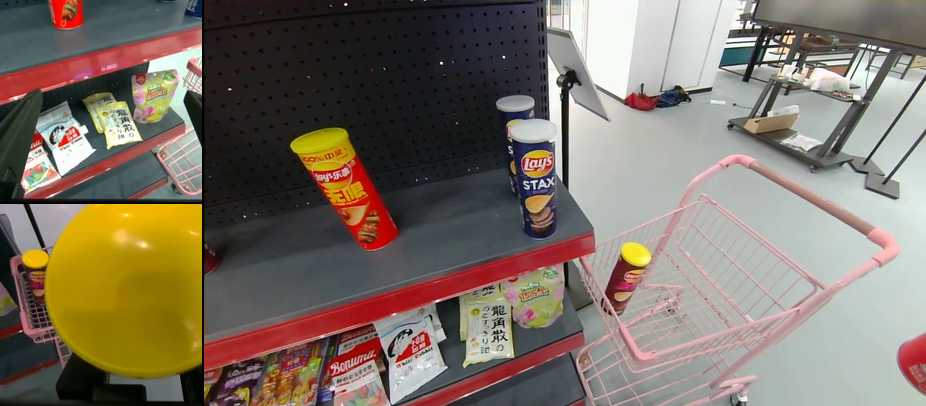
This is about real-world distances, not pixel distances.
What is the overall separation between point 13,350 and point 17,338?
0.065 metres

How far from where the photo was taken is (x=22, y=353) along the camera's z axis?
1.113 meters

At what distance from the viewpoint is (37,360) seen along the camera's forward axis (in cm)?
109.5

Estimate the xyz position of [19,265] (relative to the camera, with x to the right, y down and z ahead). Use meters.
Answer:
(-0.284, -0.139, 0.690)

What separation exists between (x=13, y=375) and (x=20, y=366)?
0.053 m

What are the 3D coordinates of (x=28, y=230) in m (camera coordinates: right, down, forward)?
(-0.636, -0.666, 1.740)

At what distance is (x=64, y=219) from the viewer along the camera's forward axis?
6.185ft

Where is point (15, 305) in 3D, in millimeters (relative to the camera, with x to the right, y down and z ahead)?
(-342, 4, 801)

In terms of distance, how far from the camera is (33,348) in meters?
1.124

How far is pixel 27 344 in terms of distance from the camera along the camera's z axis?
1.136 metres

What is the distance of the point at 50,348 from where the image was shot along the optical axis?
1.125 m

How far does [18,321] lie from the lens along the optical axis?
0.776m

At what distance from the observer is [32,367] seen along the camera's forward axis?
1083 mm

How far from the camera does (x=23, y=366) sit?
3.551 ft
